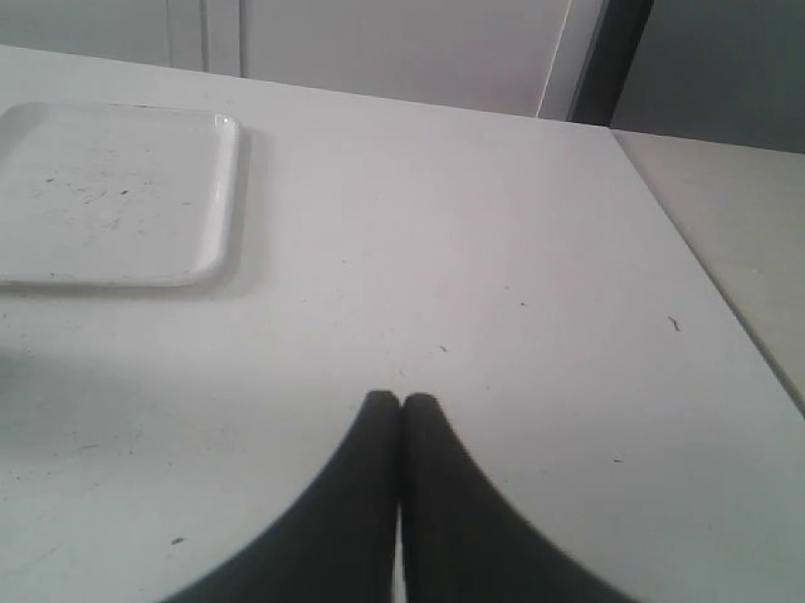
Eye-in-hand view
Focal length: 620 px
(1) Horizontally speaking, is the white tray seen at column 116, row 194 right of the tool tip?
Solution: No
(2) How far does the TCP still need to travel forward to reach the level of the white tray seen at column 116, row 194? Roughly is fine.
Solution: Close to 37 centimetres.
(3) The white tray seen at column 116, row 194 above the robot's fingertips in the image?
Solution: Yes.
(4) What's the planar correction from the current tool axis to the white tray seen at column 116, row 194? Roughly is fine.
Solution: Move the gripper 21 centimetres to the left and 4 centimetres down.
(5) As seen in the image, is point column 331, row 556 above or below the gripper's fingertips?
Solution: Point column 331, row 556 appears below the gripper's fingertips in the image.
